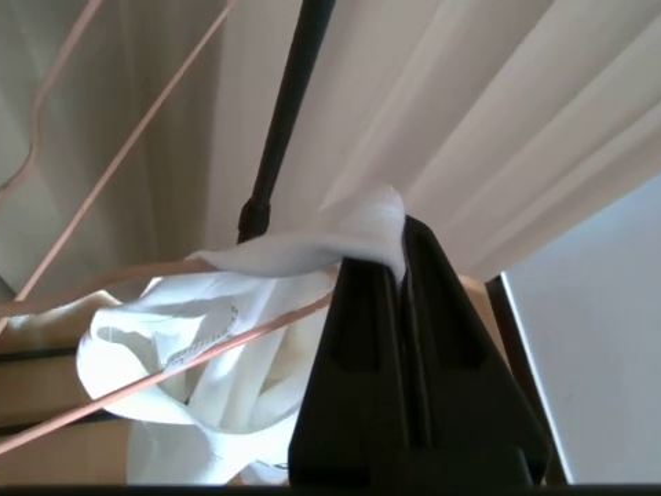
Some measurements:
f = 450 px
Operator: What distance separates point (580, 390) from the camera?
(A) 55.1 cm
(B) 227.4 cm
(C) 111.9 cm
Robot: C
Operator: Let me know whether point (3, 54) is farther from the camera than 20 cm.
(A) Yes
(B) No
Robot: A
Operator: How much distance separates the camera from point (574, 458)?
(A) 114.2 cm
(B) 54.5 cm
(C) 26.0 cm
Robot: A
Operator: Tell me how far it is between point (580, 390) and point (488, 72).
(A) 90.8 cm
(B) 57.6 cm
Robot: A
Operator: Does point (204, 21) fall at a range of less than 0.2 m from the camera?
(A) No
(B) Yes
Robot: A
